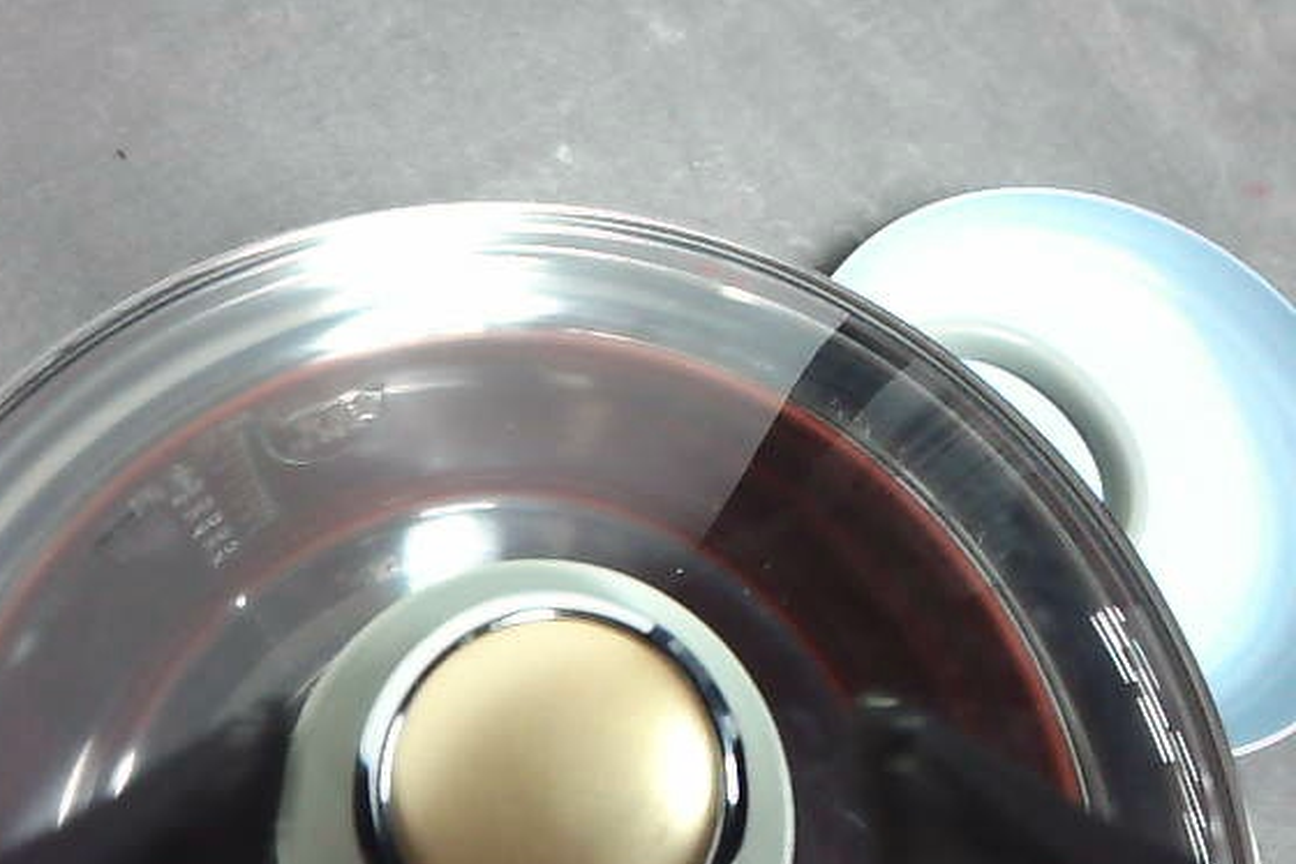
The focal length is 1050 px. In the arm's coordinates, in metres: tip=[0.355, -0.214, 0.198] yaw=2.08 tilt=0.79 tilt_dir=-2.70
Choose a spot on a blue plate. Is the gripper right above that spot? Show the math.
Blue plate: pixel (1123, 329)
Going straight down, the gripper lands at: (573, 726)
Error right in the picture ≈ 0.209 m
Error up in the picture ≈ 0.188 m
Picture right, in the arm's axes = (cos(yaw), sin(yaw)) = (cos(2.08), sin(2.08)) = (-0.487, 0.873)
Picture up, in the arm's axes = (-sin(yaw), cos(yaw)) = (-0.873, -0.487)
Move = error right · picture right + error up · picture up = 0.209 · (-0.487, 0.873) + 0.188 · (-0.873, -0.487) = (-0.266, 0.091) m
Target = tip + move = (0.355, -0.214) + (-0.266, 0.091) = (0.089, -0.123) m
Length of the move = √((-0.266)² + 0.091²) = 0.281 m
Lined up (within 0.02 m)? 0.281 ≥ 0.02, so no
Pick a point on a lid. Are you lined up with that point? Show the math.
Lid: pixel (282, 477)
Going straight down, the gripper lands at: (573, 726)
Error right in the picture ≈ -0.057 m
Error up in the picture ≈ 0.070 m
Picture right, in the arm's axes = (cos(yaw), sin(yaw)) = (cos(2.08), sin(2.08)) = (-0.487, 0.873)
Picture up, in the arm's axes = (-sin(yaw), cos(yaw)) = (-0.873, -0.487)
Move = error right · picture right + error up · picture up = -0.057 · (-0.487, 0.873) + 0.070 · (-0.873, -0.487) = (-0.033, -0.084) m
Target = tip + move = (0.355, -0.214) + (-0.033, -0.084) = (0.322, -0.298) m
Length of the move = √((-0.033)² + (-0.084)²) = 0.090 m
Lined up (within 0.02 m)? 0.090 ≥ 0.02, so no
